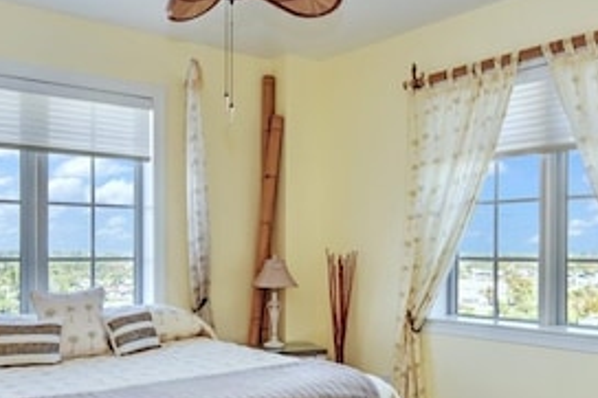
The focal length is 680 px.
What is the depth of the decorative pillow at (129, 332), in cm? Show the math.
Opposite edges: (107, 339), (156, 326)
Physical size ≈ 27.6 cm
Apparent size = √((156 - 107)² + (339 - 326)²) = 51 px
Distance from the camera = focal length × physical size / apparent size = 680 × 27.6 / 51 = 368.0 cm
